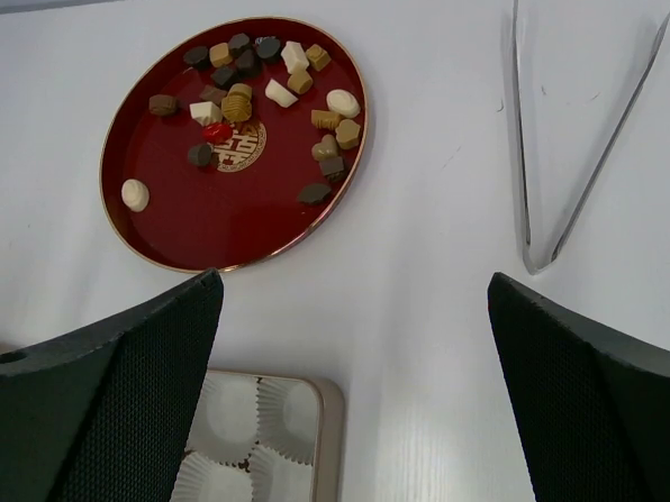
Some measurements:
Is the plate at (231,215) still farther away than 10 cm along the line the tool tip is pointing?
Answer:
Yes.
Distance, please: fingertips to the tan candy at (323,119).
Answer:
Around 314 mm.
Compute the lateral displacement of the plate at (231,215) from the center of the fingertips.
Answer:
Left 129 mm.
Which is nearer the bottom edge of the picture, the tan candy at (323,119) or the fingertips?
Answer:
The fingertips.
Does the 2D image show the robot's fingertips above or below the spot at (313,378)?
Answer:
Above.
